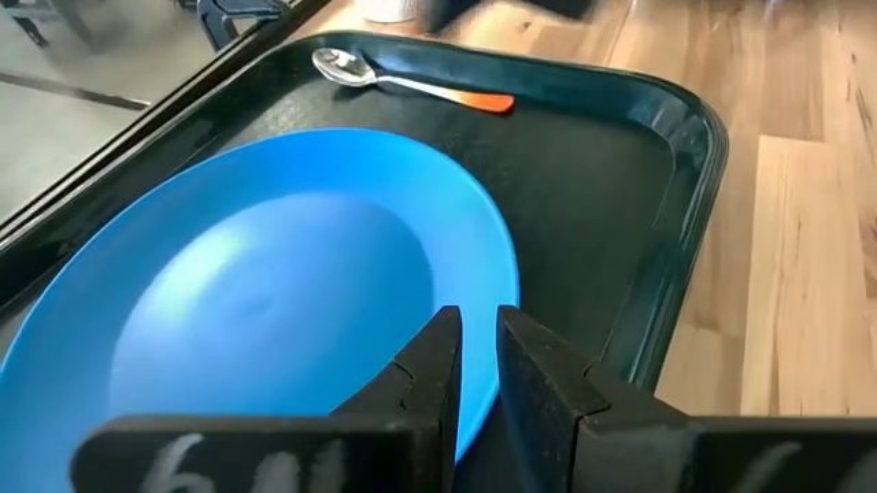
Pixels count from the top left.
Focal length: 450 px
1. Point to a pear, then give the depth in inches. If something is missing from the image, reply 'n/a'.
n/a
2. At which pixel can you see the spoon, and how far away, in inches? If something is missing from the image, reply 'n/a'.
(410, 84), 13.9 inches
